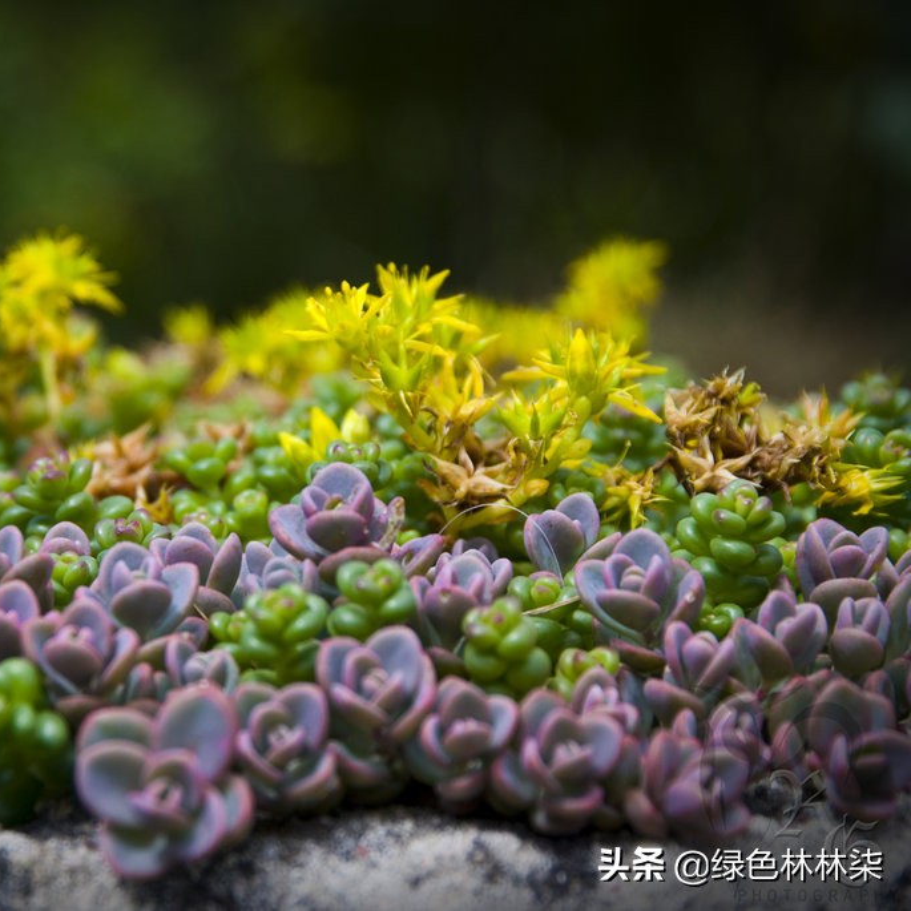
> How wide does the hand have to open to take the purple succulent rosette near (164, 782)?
Looks like 1.0 inches.
